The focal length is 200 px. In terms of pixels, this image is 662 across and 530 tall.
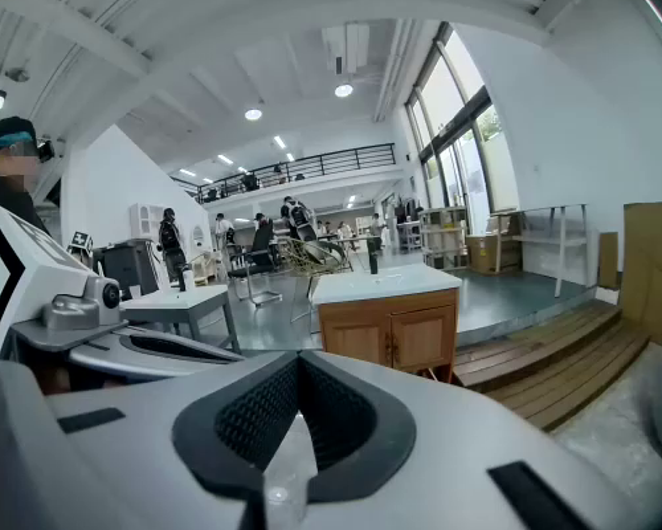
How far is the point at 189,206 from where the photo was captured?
4.414m

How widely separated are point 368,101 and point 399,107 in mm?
1248

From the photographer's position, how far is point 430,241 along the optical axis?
286.5 cm

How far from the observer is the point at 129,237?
8.148ft

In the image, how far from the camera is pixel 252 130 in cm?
564.5

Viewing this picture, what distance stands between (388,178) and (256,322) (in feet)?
20.751

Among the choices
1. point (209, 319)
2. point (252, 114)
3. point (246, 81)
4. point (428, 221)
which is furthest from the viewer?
point (252, 114)

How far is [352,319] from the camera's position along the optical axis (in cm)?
78.6

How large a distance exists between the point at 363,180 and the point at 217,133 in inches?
211.22

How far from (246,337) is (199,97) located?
6.756 m

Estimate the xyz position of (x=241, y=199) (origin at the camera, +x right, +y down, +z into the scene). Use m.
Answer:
(-3.161, -2.358, 6.478)

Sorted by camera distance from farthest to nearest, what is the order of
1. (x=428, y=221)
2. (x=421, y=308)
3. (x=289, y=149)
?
(x=289, y=149) → (x=428, y=221) → (x=421, y=308)

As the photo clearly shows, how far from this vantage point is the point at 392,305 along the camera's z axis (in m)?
0.769

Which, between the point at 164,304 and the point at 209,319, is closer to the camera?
the point at 164,304

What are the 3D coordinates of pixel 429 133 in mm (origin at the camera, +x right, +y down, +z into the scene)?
(2516, -3178, 4216)

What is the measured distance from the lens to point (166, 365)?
2.94 inches

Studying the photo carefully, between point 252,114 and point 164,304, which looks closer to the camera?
point 164,304

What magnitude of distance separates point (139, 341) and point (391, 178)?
7.275 metres

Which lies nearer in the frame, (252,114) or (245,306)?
(245,306)

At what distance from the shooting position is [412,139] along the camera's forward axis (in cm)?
518.0

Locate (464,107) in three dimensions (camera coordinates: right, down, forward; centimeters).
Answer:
(247.5, -272.4, 272.4)

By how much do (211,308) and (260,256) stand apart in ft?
4.811

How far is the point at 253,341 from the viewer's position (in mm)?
1456
